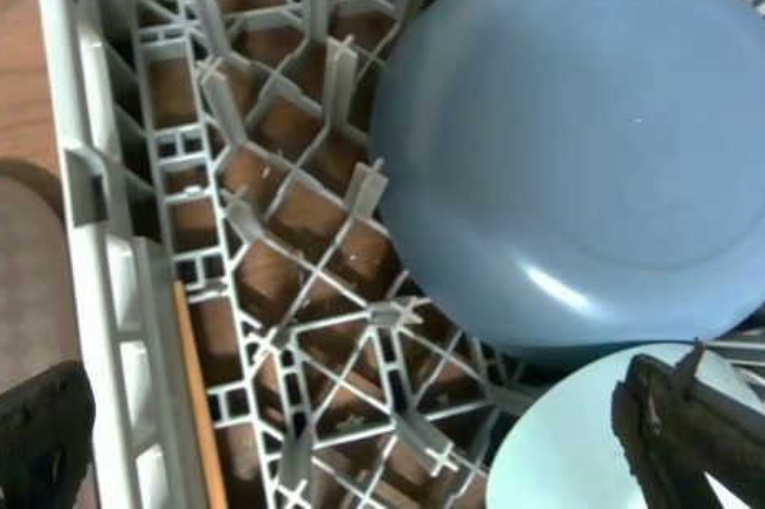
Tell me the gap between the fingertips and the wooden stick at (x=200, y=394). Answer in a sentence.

The separation between the fingertips and the wooden stick at (x=200, y=394) measures 17.9 centimeters.

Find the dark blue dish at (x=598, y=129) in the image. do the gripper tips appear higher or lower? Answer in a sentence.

The gripper tips are lower in the image.

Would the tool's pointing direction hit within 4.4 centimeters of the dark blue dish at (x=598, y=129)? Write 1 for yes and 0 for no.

0

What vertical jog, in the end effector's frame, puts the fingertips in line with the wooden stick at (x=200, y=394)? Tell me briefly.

You'd move 11.3 centimeters down.

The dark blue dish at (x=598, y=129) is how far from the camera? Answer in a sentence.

Relative to the camera, the dark blue dish at (x=598, y=129) sits at a depth of 20.3 centimeters.

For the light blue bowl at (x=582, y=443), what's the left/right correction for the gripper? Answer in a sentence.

The side offset from the fingertips to the light blue bowl at (x=582, y=443) works out to 8.1 centimeters right.

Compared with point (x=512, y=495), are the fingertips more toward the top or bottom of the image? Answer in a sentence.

The fingertips are closer to the top edge than point (x=512, y=495).

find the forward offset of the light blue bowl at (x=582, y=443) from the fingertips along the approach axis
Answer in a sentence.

The fingertips would come level with the light blue bowl at (x=582, y=443) after a forward move of 6.3 centimeters.

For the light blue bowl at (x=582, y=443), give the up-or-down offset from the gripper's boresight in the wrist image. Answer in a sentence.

The TCP, moving up or down in the tool frame to center on the light blue bowl at (x=582, y=443), needs to go 7.9 centimeters down.

